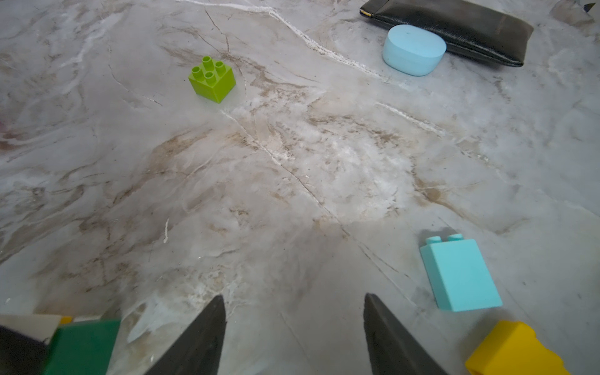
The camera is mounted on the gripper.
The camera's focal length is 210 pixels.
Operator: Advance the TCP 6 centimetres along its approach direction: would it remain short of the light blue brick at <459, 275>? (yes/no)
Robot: No.
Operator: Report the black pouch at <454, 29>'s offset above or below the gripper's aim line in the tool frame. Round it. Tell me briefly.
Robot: Go 0.13 metres up.
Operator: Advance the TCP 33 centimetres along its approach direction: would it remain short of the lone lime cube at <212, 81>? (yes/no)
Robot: No.
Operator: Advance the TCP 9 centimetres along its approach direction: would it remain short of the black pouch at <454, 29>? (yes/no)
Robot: Yes.
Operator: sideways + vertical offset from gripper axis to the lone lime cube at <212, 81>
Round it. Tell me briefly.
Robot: Move 0.08 metres left and 0.08 metres up.
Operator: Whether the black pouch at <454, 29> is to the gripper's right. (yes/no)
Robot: Yes.
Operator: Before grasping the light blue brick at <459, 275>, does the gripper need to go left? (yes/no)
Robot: No.
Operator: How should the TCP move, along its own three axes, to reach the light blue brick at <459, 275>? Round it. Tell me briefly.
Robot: Shift 0.10 metres right, 0.02 metres down and 0.04 metres forward.
